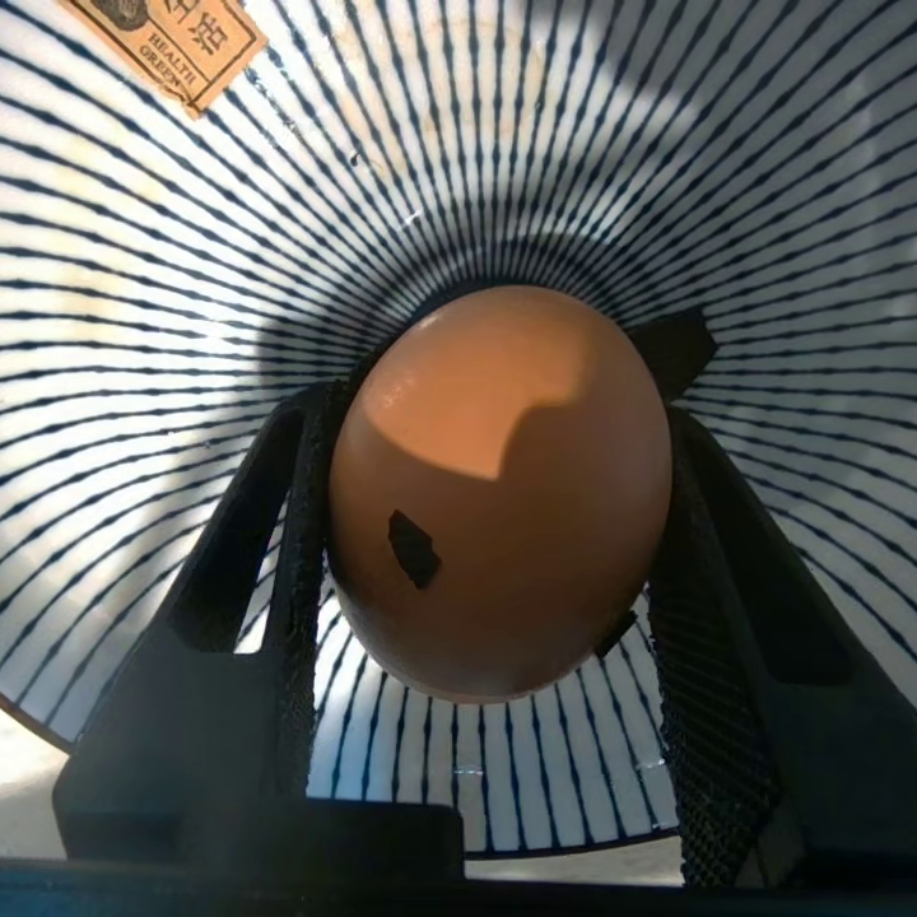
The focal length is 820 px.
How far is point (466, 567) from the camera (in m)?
0.094
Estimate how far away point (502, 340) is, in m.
0.097
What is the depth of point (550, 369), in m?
0.095
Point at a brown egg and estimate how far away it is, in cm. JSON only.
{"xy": [502, 443], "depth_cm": 9.3}
